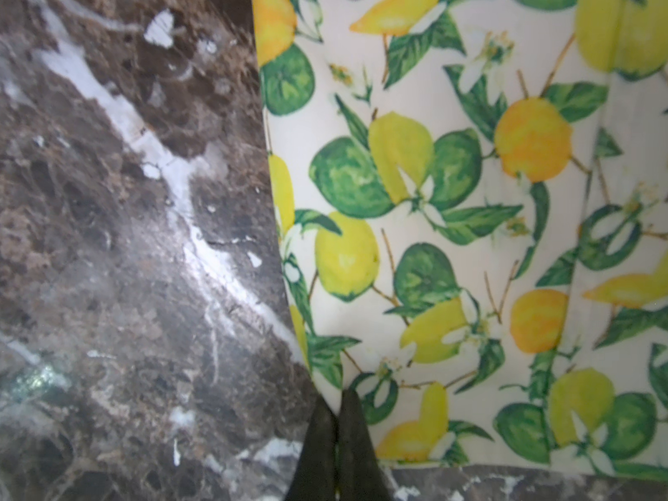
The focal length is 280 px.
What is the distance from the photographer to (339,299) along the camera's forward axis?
93 millimetres

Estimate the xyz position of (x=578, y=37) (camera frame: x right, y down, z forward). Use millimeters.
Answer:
(74, -61, 84)

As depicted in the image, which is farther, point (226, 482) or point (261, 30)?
point (226, 482)

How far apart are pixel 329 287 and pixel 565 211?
0.265 ft

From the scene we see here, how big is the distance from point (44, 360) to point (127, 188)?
0.07m

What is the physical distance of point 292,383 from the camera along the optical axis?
3.92 inches

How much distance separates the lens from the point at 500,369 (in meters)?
0.10

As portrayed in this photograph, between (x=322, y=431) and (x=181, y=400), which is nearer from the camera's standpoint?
(x=322, y=431)

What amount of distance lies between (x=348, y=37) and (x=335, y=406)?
109 mm

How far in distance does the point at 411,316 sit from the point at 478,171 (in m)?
0.05

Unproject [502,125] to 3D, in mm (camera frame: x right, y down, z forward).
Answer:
(53, -37, 87)

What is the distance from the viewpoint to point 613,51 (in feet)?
0.28

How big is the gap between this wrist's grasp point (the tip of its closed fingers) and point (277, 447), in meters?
0.03

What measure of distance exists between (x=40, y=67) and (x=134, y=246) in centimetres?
5.8

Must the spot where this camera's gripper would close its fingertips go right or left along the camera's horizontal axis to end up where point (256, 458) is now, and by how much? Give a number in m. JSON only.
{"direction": "left", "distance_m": 0.029}

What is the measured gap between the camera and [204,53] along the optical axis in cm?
8.7

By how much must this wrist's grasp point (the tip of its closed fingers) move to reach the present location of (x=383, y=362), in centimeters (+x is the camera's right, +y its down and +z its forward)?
(1.6, -1.4, 0.1)

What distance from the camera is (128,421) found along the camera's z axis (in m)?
0.10

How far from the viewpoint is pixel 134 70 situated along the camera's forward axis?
8.8cm

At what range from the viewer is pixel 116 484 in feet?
0.34

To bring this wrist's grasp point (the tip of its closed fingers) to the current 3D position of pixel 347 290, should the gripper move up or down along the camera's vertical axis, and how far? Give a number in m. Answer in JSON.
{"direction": "up", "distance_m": 0.038}

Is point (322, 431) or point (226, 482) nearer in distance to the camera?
point (322, 431)

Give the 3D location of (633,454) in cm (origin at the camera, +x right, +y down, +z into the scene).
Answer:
(10.8, 6.9, 10.0)

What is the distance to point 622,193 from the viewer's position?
0.09 meters

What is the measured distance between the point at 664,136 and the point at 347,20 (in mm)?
104
